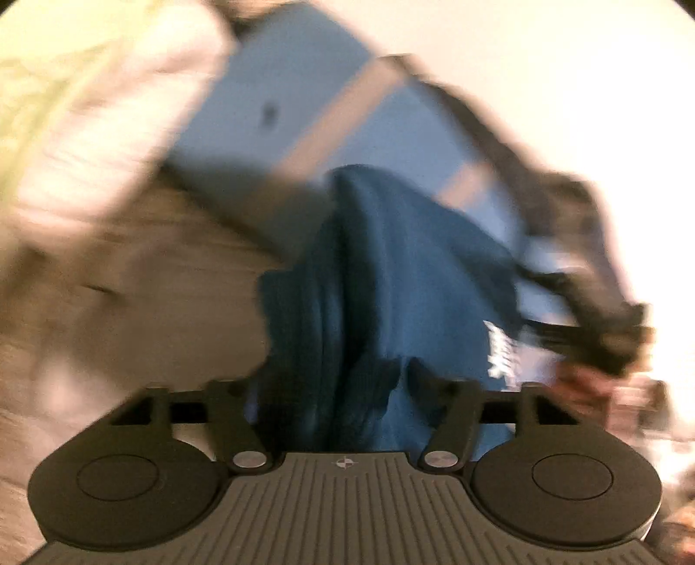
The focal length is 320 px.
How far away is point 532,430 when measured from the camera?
0.064m

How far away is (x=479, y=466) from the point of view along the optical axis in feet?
0.180

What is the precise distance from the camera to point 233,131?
1.099 ft

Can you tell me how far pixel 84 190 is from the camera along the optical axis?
202mm

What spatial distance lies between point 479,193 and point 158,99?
44.0 cm

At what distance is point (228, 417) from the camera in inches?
2.98

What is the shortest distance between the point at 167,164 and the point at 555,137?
84.4cm

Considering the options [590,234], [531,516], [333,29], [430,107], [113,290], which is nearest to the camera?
[531,516]

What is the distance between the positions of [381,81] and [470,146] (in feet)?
0.537

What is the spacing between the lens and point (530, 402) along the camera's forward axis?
0.078 m

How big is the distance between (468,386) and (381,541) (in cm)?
6.5

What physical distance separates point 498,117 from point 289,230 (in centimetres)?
59.1

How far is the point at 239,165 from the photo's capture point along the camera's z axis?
1.188 feet

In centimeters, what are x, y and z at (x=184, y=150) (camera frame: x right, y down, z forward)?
(-20.2, -17.4, 33.6)

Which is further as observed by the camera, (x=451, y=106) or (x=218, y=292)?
(x=451, y=106)

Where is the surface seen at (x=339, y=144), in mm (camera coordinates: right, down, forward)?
(-7, -179, 370)

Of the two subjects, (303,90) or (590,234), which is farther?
(590,234)

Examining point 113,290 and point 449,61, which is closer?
point 113,290

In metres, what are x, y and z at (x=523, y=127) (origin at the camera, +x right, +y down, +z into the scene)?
(0.439, -0.397, 0.622)

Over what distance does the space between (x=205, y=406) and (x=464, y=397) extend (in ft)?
0.249

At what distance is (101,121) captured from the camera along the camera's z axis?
18.4 cm

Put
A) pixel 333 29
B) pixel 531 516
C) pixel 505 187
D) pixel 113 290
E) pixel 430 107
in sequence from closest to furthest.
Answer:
1. pixel 531 516
2. pixel 113 290
3. pixel 333 29
4. pixel 430 107
5. pixel 505 187

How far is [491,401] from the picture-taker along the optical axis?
84 mm
